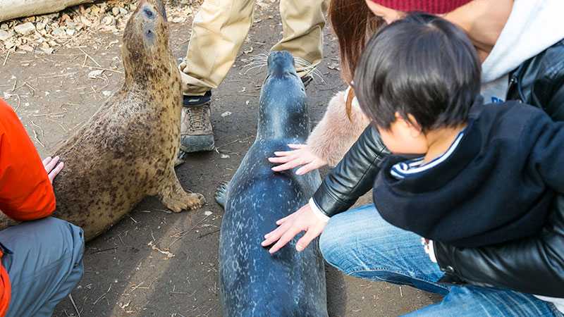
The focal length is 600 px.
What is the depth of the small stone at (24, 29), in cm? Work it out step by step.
Edges: (15, 31), (35, 26)
Physical size ≈ 20.6 cm
Size in the image = √((35 - 15)² + (31 - 26)²) = 21 px
Depth = focal length · physical size / size in the image = 600 · 20.6 / 21 = 588.6 cm
